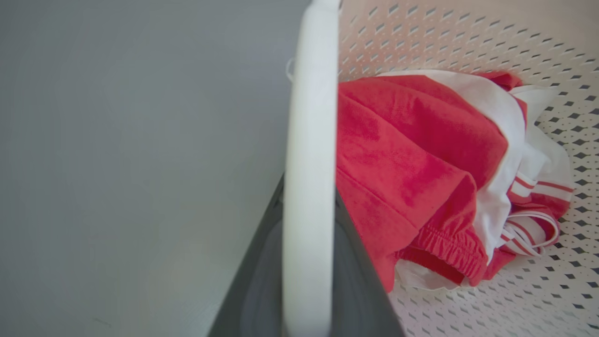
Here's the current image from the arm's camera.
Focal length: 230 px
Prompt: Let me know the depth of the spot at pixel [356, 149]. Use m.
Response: 0.128 metres

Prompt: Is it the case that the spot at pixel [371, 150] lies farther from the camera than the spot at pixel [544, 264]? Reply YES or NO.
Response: NO

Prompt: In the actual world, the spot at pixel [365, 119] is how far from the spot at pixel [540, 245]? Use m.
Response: 0.197 metres

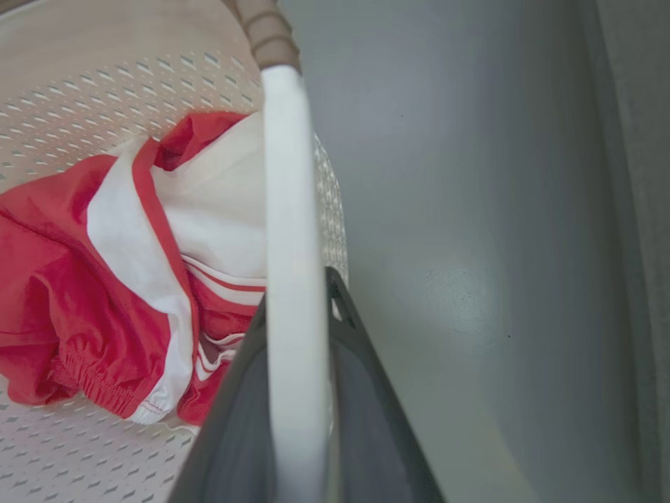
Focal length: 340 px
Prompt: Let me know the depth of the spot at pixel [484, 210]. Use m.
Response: 0.209 metres

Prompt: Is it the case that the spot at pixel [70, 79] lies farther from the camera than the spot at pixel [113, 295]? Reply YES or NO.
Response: NO

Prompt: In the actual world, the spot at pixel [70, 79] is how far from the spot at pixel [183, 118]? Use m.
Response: 0.051 metres

